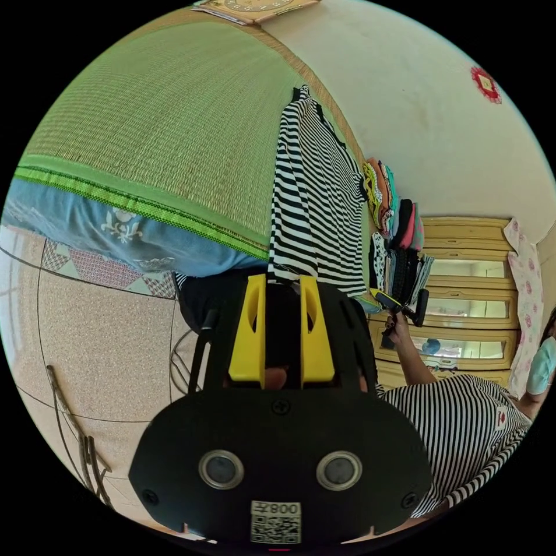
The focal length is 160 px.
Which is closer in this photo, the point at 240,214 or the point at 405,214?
the point at 240,214

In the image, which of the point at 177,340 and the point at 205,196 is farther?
the point at 177,340

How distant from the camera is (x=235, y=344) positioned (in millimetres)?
73

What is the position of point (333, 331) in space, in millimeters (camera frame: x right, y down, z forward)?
(29, 27, 79)

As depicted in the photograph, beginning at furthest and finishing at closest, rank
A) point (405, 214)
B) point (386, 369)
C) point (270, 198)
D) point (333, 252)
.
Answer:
point (386, 369)
point (405, 214)
point (333, 252)
point (270, 198)

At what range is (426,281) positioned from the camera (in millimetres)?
745

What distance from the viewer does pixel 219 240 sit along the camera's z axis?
15.4cm

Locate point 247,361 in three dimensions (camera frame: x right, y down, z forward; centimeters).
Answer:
(-1.4, 3.7, 6.6)

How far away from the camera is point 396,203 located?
68.4cm

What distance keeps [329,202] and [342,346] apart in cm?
36.4

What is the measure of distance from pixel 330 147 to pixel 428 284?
4.357 ft

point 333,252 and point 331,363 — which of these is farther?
point 333,252

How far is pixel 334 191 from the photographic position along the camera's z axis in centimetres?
37.7

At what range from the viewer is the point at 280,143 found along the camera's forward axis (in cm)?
22.5

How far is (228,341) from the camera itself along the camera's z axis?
2.91 inches

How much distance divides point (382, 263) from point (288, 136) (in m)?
0.72

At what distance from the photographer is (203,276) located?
0.929 ft

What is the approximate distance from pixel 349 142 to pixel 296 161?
0.60 meters

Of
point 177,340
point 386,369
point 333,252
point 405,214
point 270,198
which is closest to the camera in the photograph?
point 270,198

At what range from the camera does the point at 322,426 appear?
0.04 meters

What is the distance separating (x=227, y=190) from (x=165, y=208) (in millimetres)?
69

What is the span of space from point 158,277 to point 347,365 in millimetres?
628

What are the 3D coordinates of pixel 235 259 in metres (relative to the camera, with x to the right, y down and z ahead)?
(-0.054, -0.023, 0.204)
